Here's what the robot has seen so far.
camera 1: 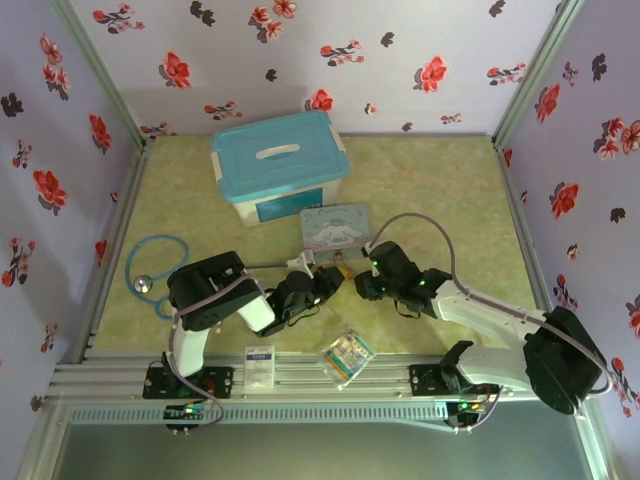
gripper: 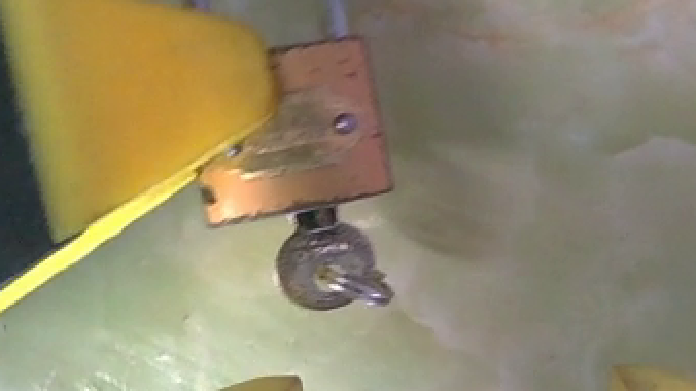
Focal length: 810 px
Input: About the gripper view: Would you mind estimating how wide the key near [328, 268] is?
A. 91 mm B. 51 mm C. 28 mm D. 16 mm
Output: D
